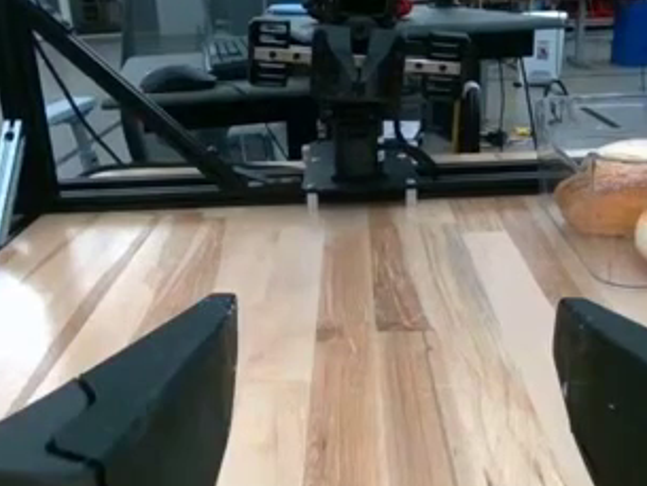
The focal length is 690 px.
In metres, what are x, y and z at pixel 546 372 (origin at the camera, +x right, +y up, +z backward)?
(0.142, -0.082, -0.439)

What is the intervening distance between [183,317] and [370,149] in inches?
26.20

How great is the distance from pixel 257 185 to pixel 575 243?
342 mm

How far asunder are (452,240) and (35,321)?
0.365 metres

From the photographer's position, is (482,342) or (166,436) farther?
(482,342)

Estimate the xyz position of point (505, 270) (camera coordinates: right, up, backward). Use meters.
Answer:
(0.154, -0.023, -0.578)

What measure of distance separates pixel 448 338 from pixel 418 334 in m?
0.021

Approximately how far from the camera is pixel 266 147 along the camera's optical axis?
1203mm

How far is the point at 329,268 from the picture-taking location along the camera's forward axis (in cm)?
60.2

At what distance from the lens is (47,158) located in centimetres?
76.4

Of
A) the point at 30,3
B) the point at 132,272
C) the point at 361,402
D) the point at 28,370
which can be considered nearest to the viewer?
the point at 361,402

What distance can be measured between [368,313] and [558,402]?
0.531ft

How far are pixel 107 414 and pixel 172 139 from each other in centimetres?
70.0

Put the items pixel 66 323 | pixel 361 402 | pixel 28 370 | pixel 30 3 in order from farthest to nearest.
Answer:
1. pixel 30 3
2. pixel 66 323
3. pixel 28 370
4. pixel 361 402

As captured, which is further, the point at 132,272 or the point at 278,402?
the point at 132,272

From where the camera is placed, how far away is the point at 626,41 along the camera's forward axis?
4560 mm

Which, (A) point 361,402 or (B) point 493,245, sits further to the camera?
(B) point 493,245

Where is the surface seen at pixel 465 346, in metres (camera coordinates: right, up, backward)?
(0.097, -0.070, -0.471)

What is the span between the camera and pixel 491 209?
0.717 meters

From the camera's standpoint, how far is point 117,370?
0.258 ft

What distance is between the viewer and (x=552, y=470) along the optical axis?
0.355 meters

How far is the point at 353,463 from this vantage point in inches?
14.52

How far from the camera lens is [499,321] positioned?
1.638 ft
